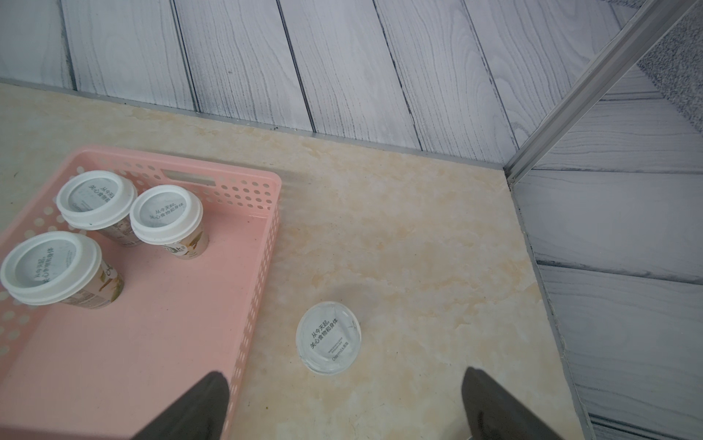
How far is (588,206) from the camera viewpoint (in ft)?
1.31

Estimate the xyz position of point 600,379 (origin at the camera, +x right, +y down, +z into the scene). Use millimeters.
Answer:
(365, 196, 353)

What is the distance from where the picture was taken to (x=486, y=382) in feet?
0.27

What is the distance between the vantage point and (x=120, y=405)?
0.25 meters

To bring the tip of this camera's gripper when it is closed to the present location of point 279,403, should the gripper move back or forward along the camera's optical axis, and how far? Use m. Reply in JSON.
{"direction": "forward", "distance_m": 0.181}

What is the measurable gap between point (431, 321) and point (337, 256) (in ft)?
0.52

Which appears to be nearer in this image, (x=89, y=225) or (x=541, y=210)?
(x=89, y=225)

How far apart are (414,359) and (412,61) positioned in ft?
1.40

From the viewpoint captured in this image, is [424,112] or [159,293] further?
[424,112]

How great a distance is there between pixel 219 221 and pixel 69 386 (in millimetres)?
223

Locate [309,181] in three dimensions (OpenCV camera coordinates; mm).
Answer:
(-67, -84, 435)

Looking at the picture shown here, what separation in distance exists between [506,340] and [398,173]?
12.05 inches

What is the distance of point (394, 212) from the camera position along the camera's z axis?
43.0 centimetres

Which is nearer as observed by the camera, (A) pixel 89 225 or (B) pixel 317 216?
(A) pixel 89 225

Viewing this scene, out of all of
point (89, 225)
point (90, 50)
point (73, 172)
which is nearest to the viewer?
point (89, 225)

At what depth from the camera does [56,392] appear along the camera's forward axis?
25.2 centimetres

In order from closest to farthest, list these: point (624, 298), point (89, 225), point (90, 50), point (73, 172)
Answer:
point (89, 225)
point (73, 172)
point (624, 298)
point (90, 50)

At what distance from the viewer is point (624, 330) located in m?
0.34

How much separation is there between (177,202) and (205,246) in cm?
7.2

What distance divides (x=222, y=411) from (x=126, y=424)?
0.27 m

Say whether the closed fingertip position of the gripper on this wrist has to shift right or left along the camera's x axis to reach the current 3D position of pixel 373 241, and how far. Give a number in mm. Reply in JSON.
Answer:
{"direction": "right", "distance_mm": 41}

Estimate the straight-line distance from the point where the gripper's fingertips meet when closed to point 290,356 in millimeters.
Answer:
234

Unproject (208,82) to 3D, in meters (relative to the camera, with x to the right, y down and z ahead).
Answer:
(-0.259, -0.260, 0.458)

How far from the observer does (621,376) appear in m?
0.34

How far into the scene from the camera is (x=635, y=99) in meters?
0.35

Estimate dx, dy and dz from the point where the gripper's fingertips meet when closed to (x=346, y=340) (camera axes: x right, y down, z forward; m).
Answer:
(-0.001, 0.058, 0.172)

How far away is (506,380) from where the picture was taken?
0.33 m
